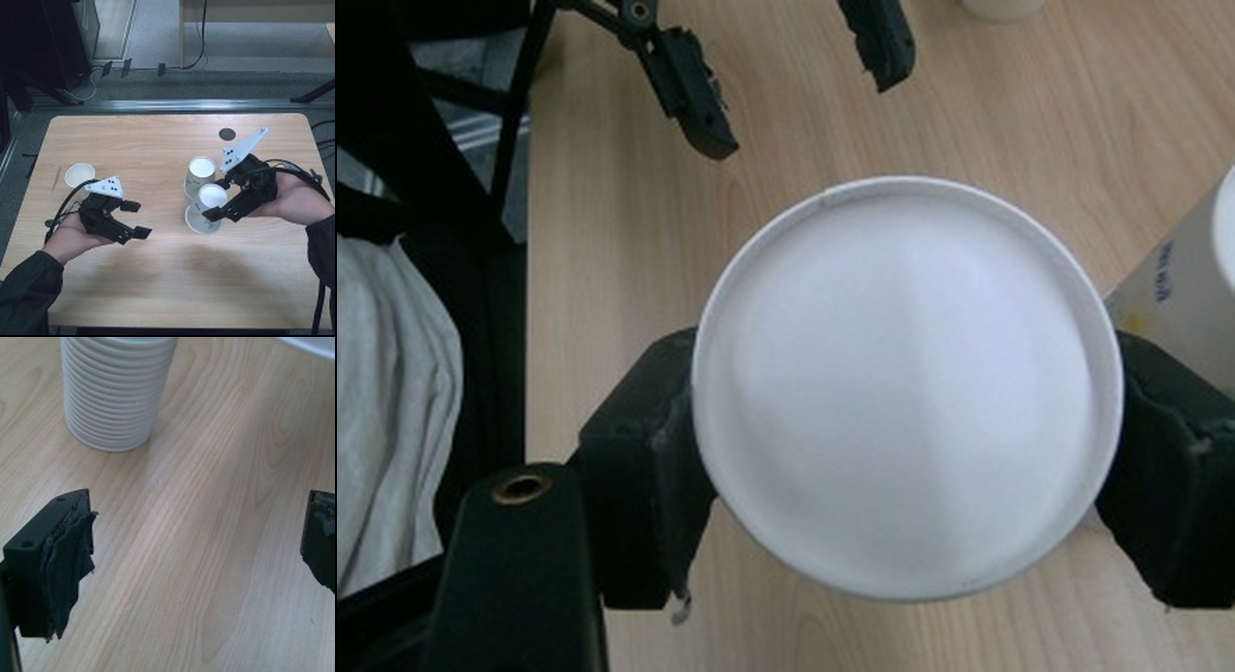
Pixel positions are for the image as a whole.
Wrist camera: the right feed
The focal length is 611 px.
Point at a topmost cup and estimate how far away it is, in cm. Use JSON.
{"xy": [905, 407], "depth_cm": 8.0}
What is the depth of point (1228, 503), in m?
0.069
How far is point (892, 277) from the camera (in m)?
0.084
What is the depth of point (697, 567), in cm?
27.0
